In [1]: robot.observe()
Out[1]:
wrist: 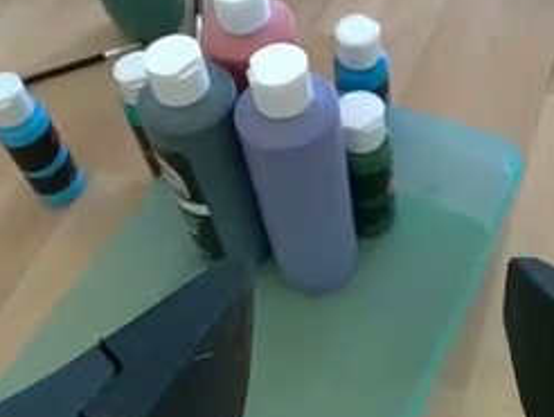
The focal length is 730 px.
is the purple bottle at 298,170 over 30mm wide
Yes
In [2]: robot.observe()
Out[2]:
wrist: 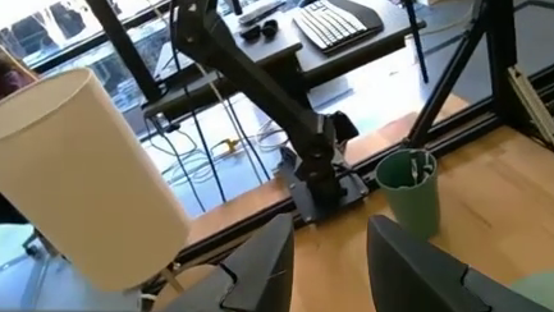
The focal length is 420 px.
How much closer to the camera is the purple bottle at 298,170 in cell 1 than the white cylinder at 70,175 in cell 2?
91mm
